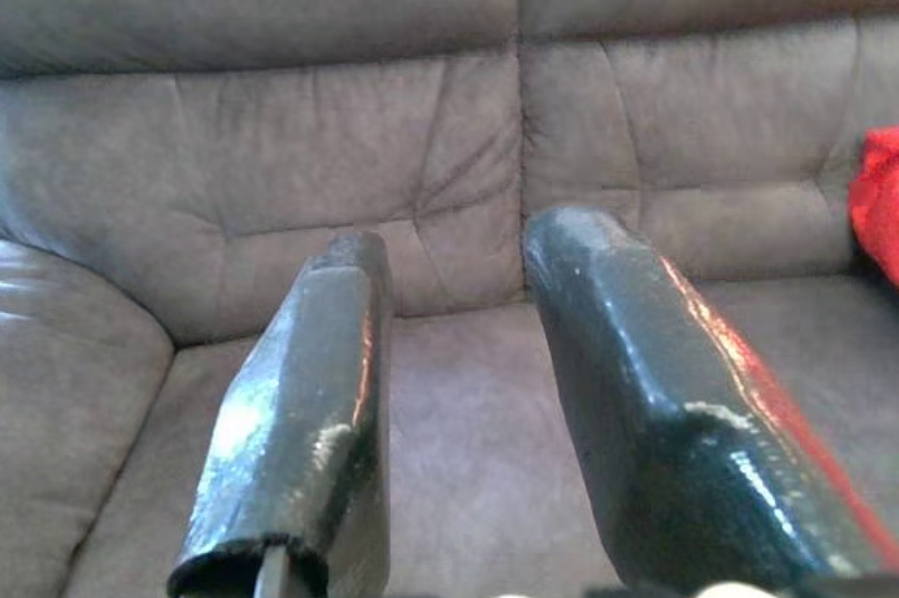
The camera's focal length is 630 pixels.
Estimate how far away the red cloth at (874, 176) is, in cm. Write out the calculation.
Actual size ~ 16.6 cm
Opposite edges: (874, 130), (874, 259)
Size in the image = 259 - 130 = 129 px
Depth = focal length * actual size / size in the image = 630 * 16.6 / 129 = 81.1 cm
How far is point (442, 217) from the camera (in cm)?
78.1
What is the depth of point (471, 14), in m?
0.754
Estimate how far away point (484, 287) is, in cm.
79.4
